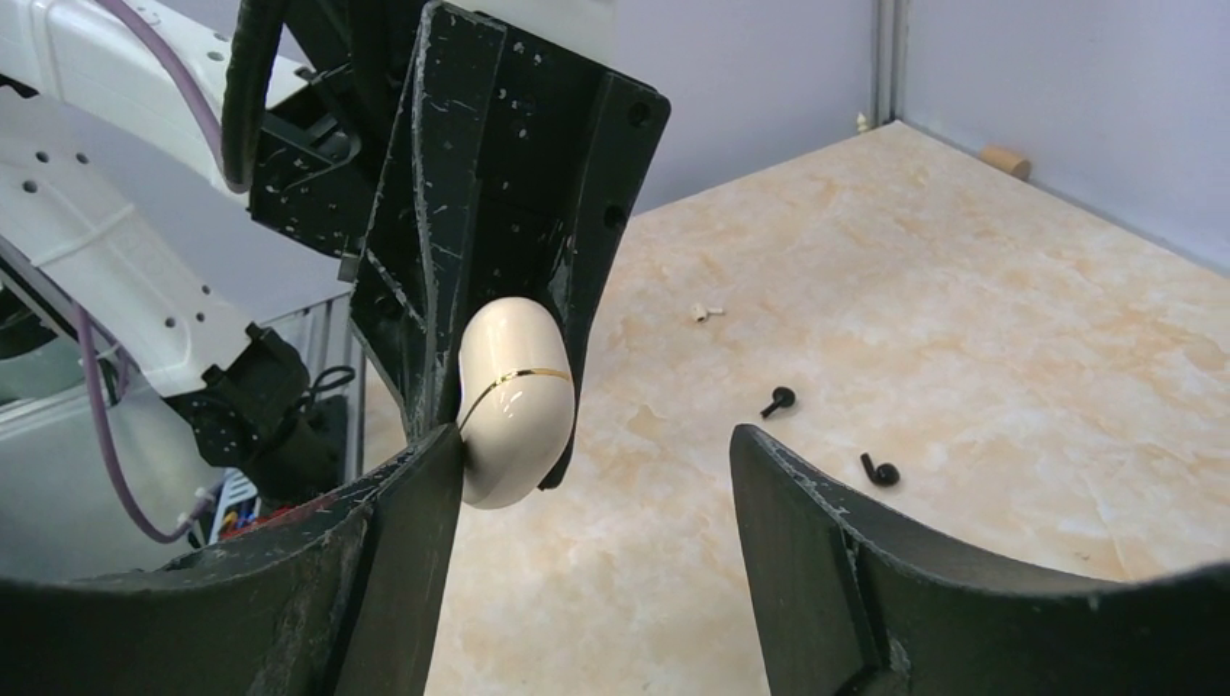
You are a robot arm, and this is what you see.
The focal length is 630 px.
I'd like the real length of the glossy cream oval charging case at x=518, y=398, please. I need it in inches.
1.9 in.
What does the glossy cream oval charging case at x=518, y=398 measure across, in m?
0.026 m.
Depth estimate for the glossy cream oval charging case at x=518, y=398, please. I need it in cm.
13.7 cm.
